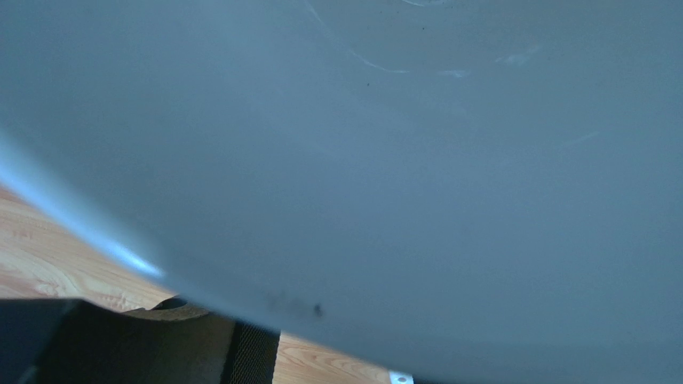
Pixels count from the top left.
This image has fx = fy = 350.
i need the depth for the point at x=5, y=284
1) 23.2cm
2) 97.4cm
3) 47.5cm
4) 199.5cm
1
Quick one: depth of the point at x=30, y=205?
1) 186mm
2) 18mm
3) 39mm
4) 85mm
1
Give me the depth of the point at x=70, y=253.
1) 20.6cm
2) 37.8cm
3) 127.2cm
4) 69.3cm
1
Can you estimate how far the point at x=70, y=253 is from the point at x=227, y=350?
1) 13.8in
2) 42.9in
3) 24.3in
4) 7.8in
4
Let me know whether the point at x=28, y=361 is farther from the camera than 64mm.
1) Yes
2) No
2
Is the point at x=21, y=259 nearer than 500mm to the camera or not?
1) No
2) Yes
2
